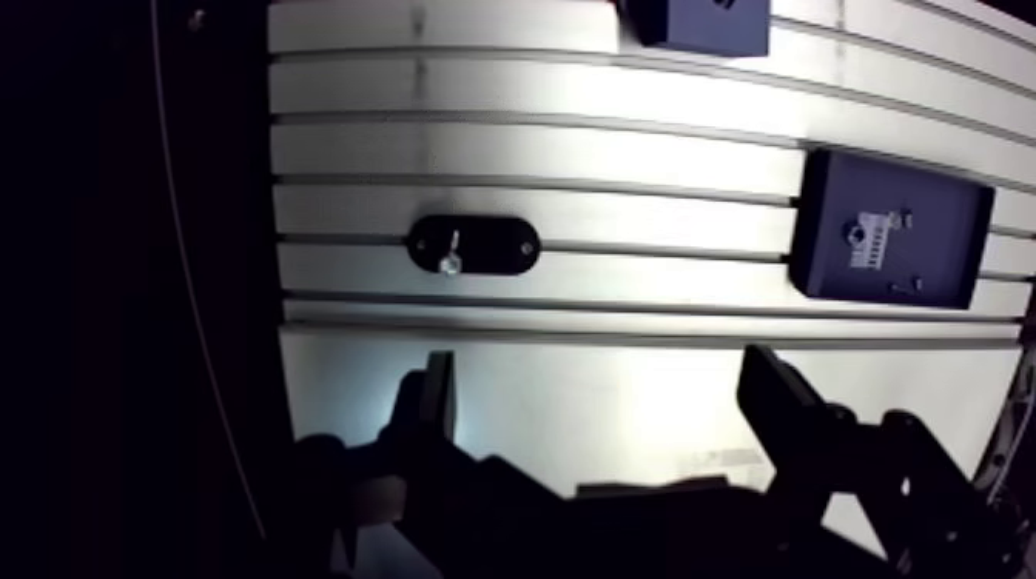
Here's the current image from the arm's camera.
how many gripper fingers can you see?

Two fingers

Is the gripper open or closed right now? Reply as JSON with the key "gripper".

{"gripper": "open"}

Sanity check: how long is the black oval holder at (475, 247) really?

~10.6 cm

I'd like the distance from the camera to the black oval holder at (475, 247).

~45.3 cm

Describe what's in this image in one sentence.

A robot gripper hovers over a slotted metal work surface that has a black oval fixture with a small metal part on it, a dark open tray of small parts, and part of another dark box at the top edge.

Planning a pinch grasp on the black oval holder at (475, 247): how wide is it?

~4.4 cm

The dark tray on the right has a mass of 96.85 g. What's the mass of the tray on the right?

The tray on the right has a mass of 96.85 g.

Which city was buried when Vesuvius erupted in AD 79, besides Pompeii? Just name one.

Herculaneum

